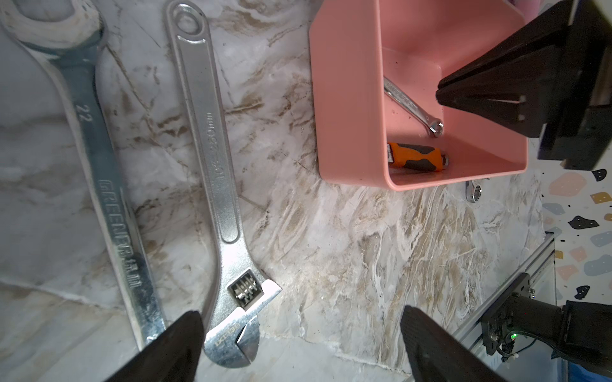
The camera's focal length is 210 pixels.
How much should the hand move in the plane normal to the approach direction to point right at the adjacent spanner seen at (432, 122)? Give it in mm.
right: 168 millimeters, up: 44 millimeters
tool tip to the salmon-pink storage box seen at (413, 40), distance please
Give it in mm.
274 millimeters
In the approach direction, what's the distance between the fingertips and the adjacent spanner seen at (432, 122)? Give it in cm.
22.6 centimeters
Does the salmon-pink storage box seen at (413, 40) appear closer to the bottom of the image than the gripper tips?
no
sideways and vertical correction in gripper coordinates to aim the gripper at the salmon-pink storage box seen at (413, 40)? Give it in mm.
right: 118 millimeters, up: 125 millimeters
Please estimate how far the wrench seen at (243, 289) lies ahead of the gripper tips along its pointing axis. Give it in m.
0.051 meters
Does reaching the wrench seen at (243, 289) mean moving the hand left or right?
left
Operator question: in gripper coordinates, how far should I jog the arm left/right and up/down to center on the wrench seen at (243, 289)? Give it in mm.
left: 44 millimeters, down: 41 millimeters
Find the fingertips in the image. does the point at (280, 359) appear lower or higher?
lower
